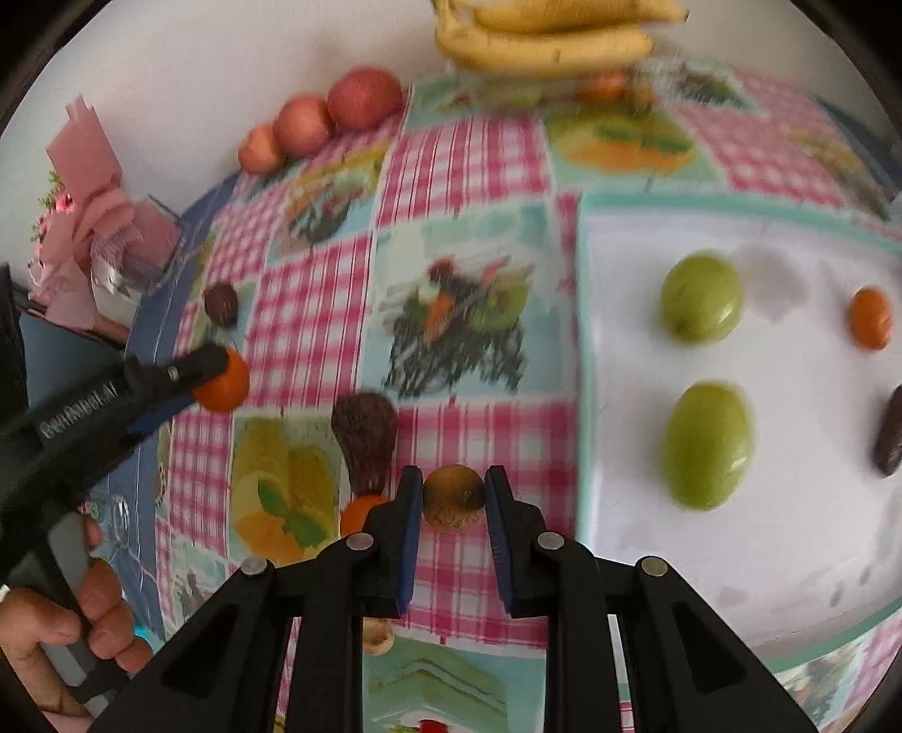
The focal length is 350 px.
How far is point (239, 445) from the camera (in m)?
0.221
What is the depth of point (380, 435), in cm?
15.6
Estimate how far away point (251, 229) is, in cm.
28.7
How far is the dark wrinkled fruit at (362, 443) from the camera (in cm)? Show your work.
Real size ≈ 2.6 cm
Edge pixels: (340, 445), (395, 441)
Size in pixels = √((395 - 340)² + (445 - 441)²) = 55 px
Distance = focal length × real size / size in pixels = 350 × 2.6 / 55 = 16.5 cm
